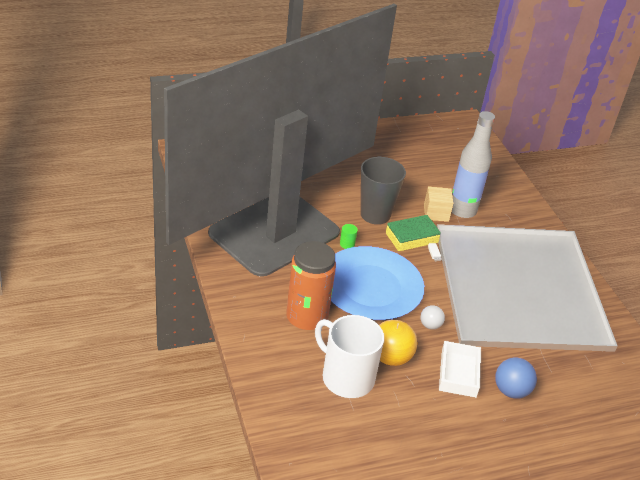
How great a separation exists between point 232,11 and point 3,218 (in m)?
1.53

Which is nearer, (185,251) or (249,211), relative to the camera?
(249,211)

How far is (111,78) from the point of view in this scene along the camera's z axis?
3.40 m

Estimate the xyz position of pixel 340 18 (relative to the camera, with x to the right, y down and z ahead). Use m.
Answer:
(0.087, -0.939, 3.922)

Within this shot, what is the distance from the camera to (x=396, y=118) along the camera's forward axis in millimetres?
2153

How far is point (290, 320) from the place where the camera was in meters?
1.62

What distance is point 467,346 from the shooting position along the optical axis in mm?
1596

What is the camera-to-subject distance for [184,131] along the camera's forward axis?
4.801ft

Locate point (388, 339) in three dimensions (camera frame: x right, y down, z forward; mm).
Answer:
(114, 165, 1534)

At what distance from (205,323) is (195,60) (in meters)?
1.46

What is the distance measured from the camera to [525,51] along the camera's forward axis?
9.809 feet

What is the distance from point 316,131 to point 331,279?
310 millimetres

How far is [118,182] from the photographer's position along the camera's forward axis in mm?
2951

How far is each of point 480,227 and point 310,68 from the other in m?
0.51

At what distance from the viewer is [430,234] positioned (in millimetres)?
1807

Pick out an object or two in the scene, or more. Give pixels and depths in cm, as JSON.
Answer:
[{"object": "cup", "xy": [377, 193], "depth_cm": 179.3}, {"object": "cylinder", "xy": [348, 236], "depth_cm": 177.0}]

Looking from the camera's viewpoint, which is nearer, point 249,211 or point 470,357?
point 470,357

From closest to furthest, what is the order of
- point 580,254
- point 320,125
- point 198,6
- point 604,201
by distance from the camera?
point 320,125 < point 580,254 < point 604,201 < point 198,6
